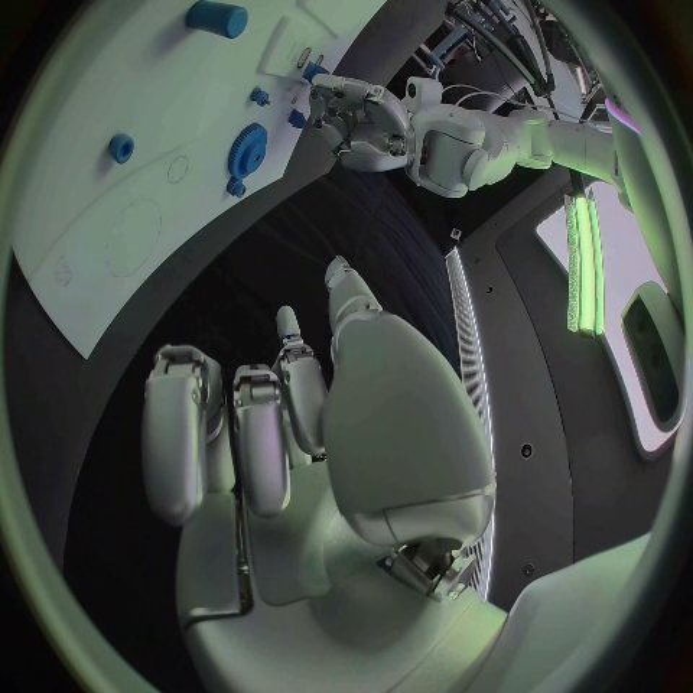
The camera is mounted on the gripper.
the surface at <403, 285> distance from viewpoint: 4.6 ft
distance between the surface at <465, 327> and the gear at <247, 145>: 6.7 ft
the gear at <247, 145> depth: 0.5 ft
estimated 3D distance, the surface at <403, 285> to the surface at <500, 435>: 3.7 ft
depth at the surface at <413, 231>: 6.5 ft
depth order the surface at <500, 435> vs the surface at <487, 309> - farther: the surface at <487, 309>
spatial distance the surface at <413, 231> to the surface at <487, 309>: 3.4 ft
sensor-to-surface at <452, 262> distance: 7.4 ft
